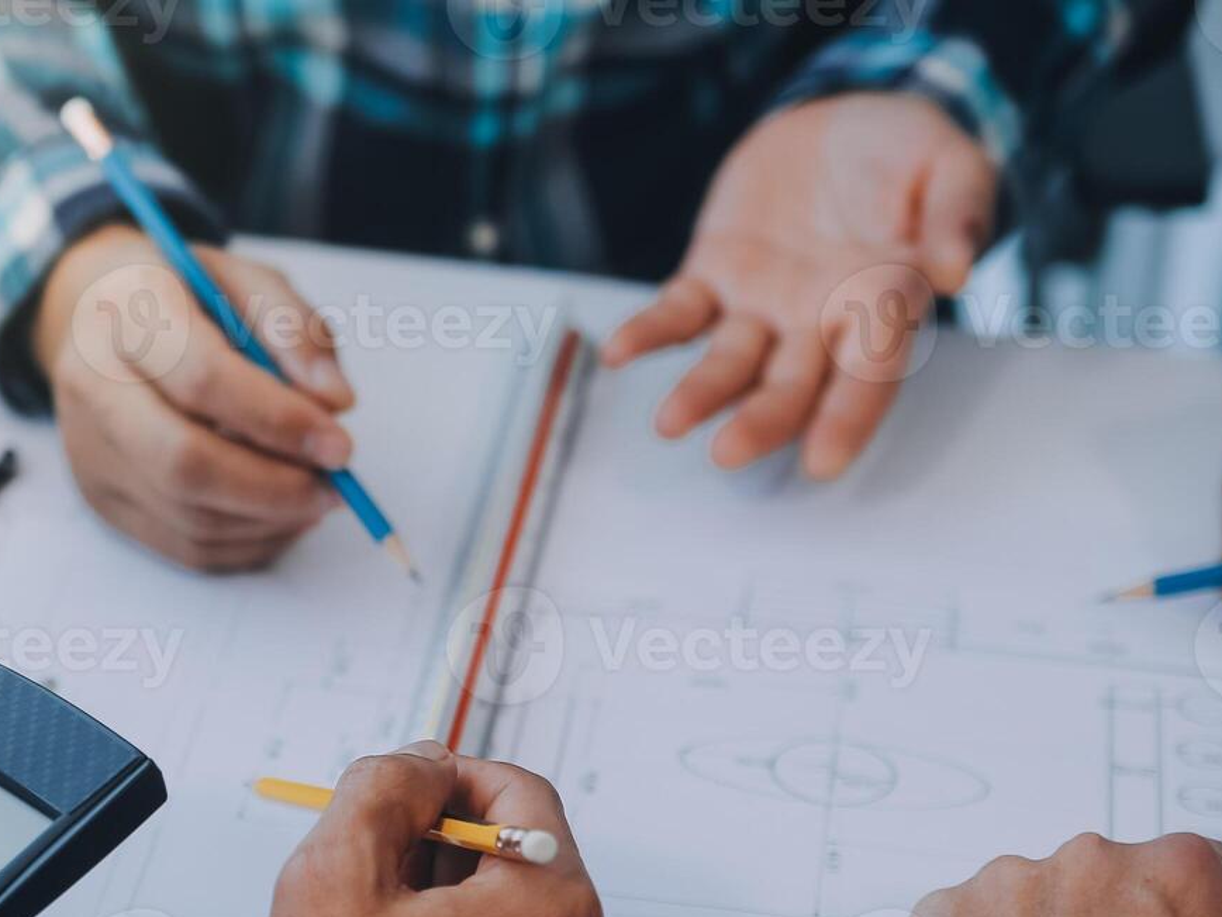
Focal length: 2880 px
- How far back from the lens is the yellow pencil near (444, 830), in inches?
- I'd say 26.5in.
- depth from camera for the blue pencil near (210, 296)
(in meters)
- Maybe 0.849m.
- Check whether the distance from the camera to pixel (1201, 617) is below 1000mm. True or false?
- True
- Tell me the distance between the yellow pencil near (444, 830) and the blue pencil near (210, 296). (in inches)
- 9.3in
